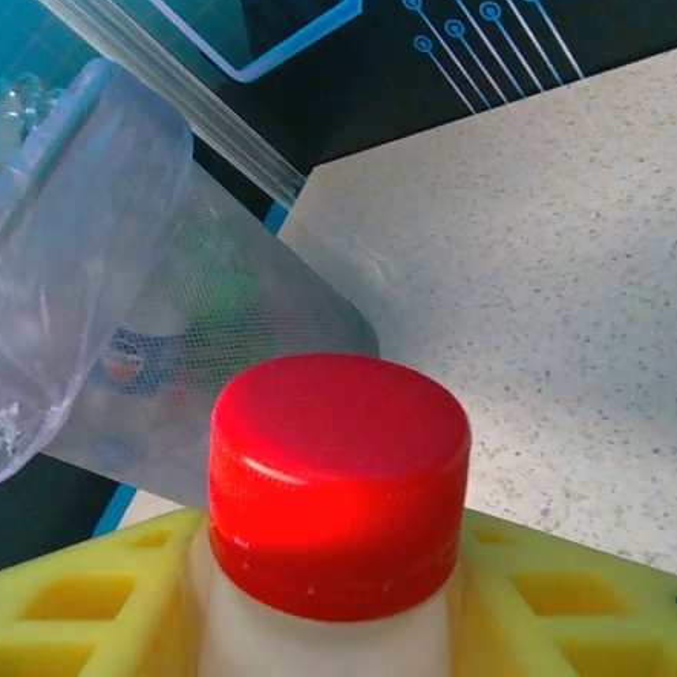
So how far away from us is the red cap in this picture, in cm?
6.1 centimeters
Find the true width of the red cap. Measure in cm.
2.7 centimeters
